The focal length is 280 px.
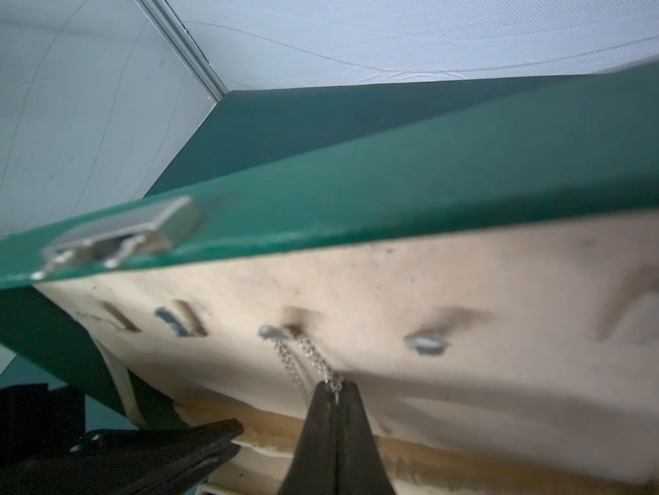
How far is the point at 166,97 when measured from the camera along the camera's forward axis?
0.55 metres

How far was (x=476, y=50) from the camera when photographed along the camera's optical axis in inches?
12.94

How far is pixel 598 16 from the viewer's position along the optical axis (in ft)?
0.85

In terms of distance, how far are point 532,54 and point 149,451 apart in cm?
45.0

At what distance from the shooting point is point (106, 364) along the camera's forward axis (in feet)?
0.43

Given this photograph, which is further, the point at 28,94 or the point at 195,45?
the point at 195,45

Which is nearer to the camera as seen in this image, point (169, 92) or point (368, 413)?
point (368, 413)

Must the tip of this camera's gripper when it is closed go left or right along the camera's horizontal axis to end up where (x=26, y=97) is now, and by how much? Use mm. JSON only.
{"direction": "left", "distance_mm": 455}

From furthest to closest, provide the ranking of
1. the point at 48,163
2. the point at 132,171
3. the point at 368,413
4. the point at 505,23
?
the point at 132,171, the point at 48,163, the point at 505,23, the point at 368,413

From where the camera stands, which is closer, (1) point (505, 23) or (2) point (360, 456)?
(2) point (360, 456)

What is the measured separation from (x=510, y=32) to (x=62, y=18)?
24.72 inches

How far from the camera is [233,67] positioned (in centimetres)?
55.5

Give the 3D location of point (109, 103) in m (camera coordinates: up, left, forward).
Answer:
(0.239, 0.393, 0.483)

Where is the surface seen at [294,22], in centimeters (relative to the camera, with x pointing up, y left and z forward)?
(31.4, 5.3, 41.1)

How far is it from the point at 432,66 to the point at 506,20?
0.297ft

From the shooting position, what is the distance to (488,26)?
12.00 inches

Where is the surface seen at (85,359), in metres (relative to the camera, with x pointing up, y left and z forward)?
(-0.047, 0.111, 0.124)

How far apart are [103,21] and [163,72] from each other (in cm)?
10.3

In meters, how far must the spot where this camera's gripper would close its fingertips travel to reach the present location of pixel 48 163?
0.60

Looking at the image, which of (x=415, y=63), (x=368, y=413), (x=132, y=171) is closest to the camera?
(x=368, y=413)

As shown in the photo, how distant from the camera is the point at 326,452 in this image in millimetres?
68

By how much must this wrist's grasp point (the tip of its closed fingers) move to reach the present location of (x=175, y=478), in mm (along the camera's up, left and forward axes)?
(-40, 64, 20)

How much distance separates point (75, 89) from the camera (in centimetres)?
44.4

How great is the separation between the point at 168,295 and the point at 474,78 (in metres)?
0.42

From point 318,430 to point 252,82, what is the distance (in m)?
0.63

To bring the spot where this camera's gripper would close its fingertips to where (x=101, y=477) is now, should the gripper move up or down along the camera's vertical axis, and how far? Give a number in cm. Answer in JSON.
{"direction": "down", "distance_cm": 2.9}

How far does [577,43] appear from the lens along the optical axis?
28.2 centimetres
